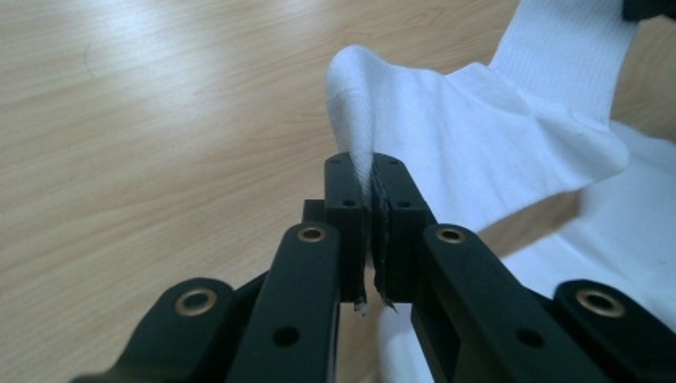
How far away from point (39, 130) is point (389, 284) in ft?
0.713

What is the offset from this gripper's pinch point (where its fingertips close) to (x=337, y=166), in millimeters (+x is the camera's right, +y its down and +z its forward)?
(-10, -9, -8)

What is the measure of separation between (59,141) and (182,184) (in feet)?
0.249

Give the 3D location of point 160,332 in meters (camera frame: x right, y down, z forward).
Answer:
(-0.028, 0.022, 0.054)

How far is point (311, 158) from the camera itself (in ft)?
0.667

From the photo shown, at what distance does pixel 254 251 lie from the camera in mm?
165

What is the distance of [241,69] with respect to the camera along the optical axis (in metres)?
0.244

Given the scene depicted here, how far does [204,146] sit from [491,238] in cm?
16.7

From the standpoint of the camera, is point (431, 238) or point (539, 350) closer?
point (539, 350)

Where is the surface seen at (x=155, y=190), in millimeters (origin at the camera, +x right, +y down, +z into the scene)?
(-95, -1, 178)

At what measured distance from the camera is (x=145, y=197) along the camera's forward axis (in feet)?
0.576

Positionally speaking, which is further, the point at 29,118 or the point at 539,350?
the point at 29,118

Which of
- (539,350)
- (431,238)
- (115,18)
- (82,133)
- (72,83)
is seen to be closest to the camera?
(539,350)

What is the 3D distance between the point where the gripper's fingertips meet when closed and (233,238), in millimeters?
85

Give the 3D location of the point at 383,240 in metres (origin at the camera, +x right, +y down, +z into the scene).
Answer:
(0.011, 0.012, 0.087)

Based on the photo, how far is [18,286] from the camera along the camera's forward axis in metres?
0.144

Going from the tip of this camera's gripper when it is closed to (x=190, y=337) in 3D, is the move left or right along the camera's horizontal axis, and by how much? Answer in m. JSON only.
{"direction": "left", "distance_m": 0.033}

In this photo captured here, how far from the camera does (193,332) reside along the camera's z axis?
54 millimetres

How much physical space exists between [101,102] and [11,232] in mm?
90

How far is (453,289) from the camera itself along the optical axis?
0.062 metres

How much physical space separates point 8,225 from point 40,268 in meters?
0.030

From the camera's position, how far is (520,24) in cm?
22.1

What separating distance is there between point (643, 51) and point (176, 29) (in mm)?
421

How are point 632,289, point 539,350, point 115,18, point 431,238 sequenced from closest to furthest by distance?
1. point 539,350
2. point 431,238
3. point 632,289
4. point 115,18

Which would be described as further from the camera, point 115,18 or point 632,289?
point 115,18

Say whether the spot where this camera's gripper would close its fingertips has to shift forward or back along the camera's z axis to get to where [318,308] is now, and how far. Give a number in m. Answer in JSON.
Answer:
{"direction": "back", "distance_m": 0.054}

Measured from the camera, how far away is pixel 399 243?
84 millimetres
